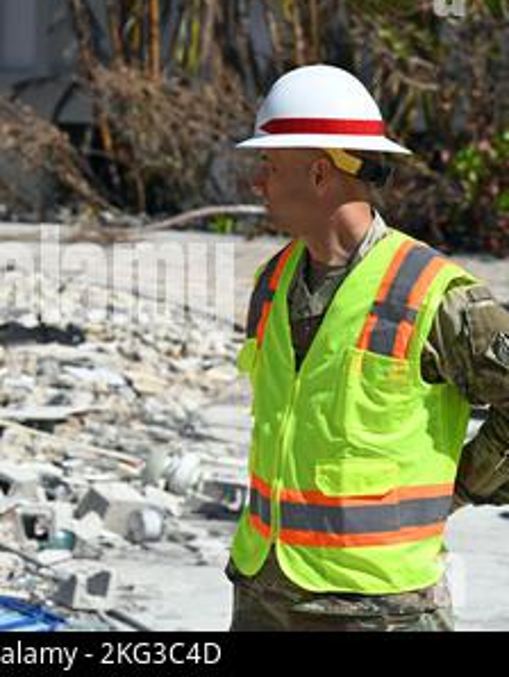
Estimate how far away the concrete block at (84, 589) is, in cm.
1050.7
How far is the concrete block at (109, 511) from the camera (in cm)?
1261.7
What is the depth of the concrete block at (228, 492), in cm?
1335.5
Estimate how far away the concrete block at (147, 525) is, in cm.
1239.2
